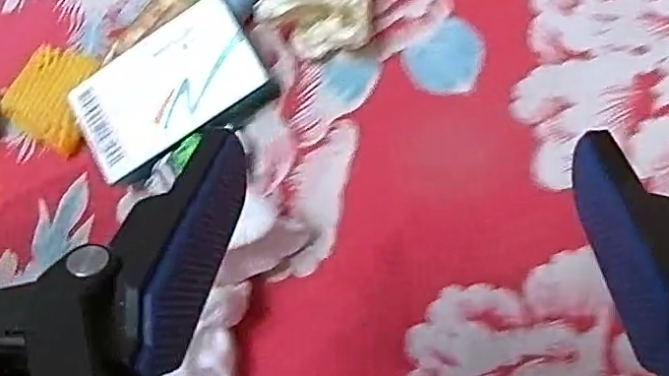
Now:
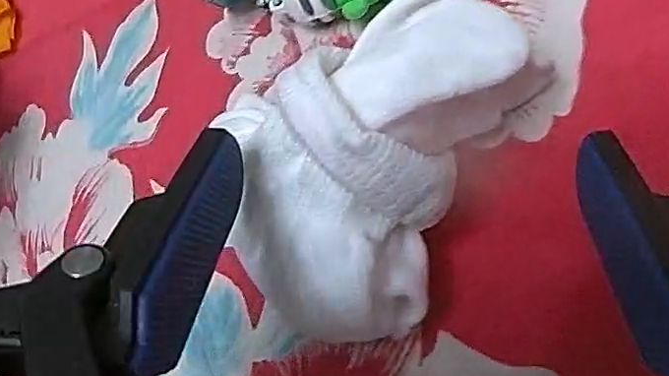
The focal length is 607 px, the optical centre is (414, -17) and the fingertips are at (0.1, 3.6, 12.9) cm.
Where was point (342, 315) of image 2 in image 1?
out of view
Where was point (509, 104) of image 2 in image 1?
[283, 253]
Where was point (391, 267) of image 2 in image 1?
[203, 351]
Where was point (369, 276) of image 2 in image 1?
[188, 354]
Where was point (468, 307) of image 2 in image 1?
out of view
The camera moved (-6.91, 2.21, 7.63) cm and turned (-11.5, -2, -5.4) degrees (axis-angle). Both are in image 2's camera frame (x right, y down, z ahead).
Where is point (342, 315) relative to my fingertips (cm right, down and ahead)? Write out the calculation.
In image 1: out of view, so can't triangulate
Depth by eye ≈ 11.1 cm
Right of the camera ≈ -1.5 cm
Down from the camera ≈ 6.8 cm
From the fingertips = (right, down, depth) - fingertips = (-1.5, 6.8, 11.1) - (0.1, 3.6, 12.9) = (-1.6, 3.2, -1.8) cm
Between the fingers? no
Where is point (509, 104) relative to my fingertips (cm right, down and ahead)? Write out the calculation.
In image 1: (283, 253)
Lens distortion: too large to triangulate
Depth by eye ≈ 13.8 cm
Right of the camera = (x - centre x) * depth / focal length = (509 - 414) * 13.8 / 607 = 2.2 cm
Down from the camera = (y - centre y) * depth / focal length = (104 - (-17)) * 13.8 / 607 = 2.8 cm
From the fingertips = (right, down, depth) - fingertips = (2.2, 2.8, 13.8) - (0.1, 3.6, 12.9) = (2.1, -0.8, 0.9) cm
Between the fingers? maybe
